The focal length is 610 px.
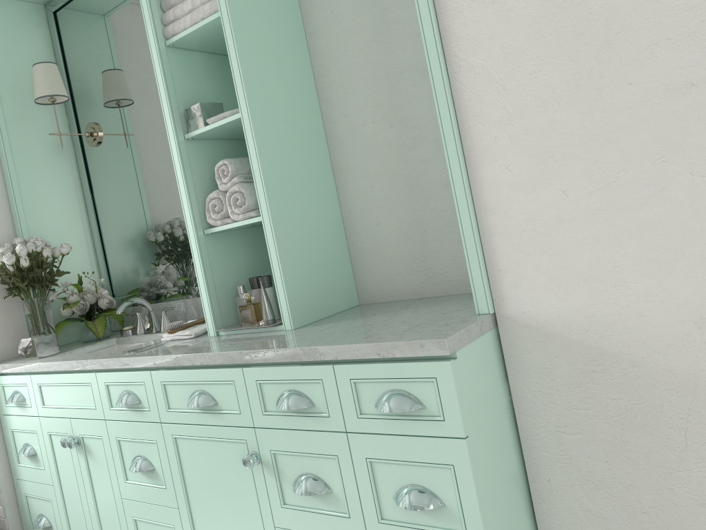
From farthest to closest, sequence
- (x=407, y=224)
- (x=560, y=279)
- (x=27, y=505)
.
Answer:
1. (x=27, y=505)
2. (x=407, y=224)
3. (x=560, y=279)

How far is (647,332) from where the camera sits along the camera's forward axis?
63.3 inches

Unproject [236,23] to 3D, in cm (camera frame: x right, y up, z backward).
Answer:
(-44, 82, -233)

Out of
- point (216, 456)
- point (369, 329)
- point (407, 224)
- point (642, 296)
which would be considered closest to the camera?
point (642, 296)

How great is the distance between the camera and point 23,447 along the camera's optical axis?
10.3 feet

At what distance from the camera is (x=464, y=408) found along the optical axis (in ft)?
5.38

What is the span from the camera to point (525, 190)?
5.73 ft

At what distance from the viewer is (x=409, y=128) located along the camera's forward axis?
242cm

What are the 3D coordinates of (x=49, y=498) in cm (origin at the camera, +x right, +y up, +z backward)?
(-152, -130, -307)

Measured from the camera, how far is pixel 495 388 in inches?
71.0

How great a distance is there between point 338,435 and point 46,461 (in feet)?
6.36

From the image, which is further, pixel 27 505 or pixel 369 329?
pixel 27 505

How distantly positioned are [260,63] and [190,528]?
185 cm

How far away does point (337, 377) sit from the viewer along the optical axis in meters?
1.85

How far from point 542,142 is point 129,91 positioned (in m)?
2.54

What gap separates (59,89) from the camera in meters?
3.46

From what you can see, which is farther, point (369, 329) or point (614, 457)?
point (369, 329)

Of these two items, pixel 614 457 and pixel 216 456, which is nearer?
pixel 614 457

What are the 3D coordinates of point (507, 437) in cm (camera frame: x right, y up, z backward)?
(46, -59, -182)

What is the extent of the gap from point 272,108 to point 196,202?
1.76 feet

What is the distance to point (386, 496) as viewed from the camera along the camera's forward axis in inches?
71.3

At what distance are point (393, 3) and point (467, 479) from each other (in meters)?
1.74

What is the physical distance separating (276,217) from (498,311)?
94cm
